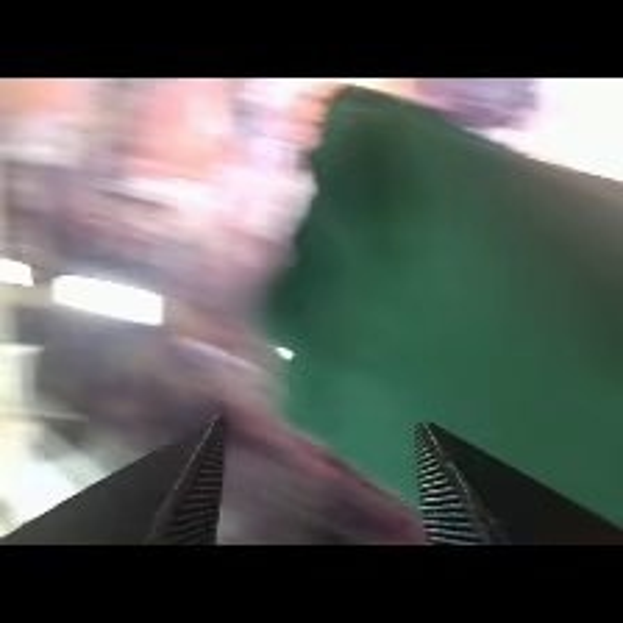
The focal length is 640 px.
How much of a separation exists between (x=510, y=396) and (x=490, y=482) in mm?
158

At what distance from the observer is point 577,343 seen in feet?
0.806

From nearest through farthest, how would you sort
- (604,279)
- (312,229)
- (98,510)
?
(98,510)
(604,279)
(312,229)

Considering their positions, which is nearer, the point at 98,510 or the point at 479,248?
the point at 98,510

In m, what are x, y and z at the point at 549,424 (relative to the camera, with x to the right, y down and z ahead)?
(0.114, 0.032, 0.262)

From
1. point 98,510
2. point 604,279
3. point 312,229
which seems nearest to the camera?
point 98,510

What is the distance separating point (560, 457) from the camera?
261 mm

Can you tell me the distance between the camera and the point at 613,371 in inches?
9.36

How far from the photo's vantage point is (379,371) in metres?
0.318

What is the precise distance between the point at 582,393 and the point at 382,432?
10.5 cm

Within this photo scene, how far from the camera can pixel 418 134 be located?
274 millimetres

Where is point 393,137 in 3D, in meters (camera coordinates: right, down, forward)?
(0.054, -0.093, 0.283)

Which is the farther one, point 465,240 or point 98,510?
point 465,240

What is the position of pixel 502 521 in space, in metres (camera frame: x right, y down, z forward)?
(0.041, 0.031, 0.115)

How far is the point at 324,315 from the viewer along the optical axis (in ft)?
1.112

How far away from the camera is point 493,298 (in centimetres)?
26.6

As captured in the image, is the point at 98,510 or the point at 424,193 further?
the point at 424,193

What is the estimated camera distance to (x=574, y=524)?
106 millimetres

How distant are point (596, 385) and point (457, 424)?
6.6 cm

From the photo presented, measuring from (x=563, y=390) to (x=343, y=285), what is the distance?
0.381ft

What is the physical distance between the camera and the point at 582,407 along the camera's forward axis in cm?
25.0

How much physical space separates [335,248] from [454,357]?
0.271 feet

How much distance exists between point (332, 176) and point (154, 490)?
0.755 ft
